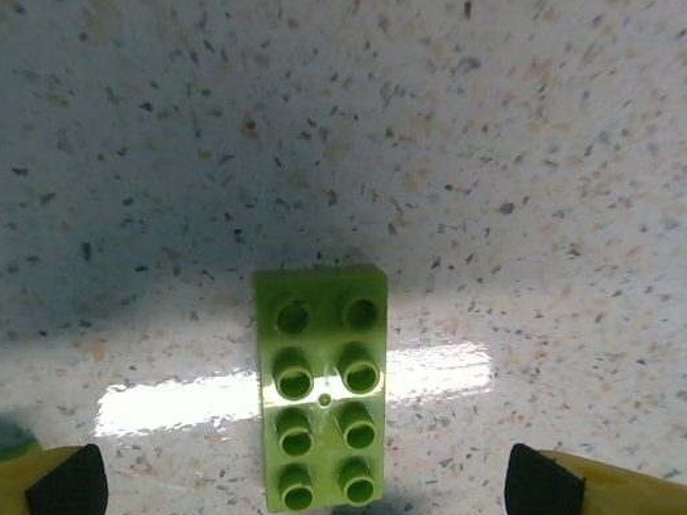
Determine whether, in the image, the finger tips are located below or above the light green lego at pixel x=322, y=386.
Below.

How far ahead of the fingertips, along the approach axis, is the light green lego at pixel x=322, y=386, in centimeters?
About 3.4 centimeters.

